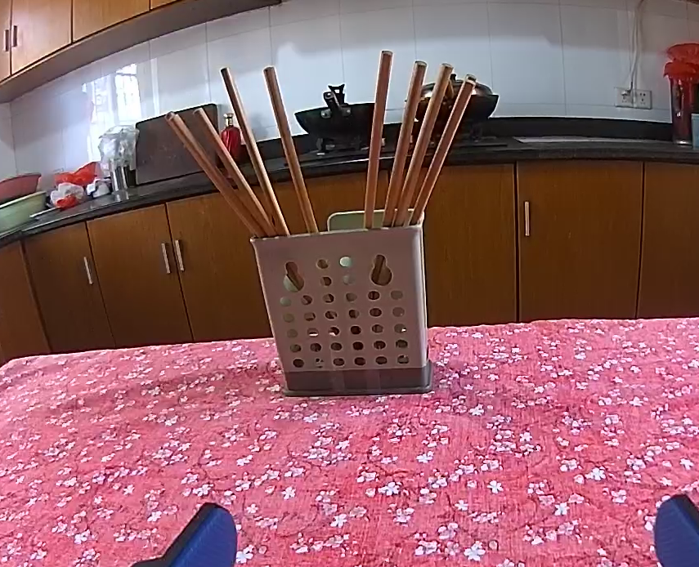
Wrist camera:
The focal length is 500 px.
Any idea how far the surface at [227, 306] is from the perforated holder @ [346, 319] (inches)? Approximately 54.4 in.
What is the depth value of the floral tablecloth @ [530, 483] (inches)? Its depth is about 11.0 in.
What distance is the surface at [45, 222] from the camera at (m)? 1.808 m.
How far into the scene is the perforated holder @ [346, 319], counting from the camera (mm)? Around 405 mm.
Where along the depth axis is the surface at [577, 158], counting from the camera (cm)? That's 139.6 cm.
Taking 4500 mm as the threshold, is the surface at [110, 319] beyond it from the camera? No.
